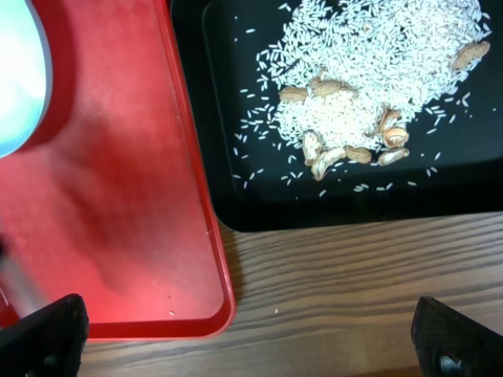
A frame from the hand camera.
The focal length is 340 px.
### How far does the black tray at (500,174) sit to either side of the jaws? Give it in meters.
0.193 m to the right

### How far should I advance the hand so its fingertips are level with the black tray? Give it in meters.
0.171 m

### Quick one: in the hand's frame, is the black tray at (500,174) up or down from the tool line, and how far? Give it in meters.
0.028 m down

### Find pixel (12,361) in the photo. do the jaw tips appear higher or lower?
higher

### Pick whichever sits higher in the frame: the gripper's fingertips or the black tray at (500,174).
the black tray at (500,174)

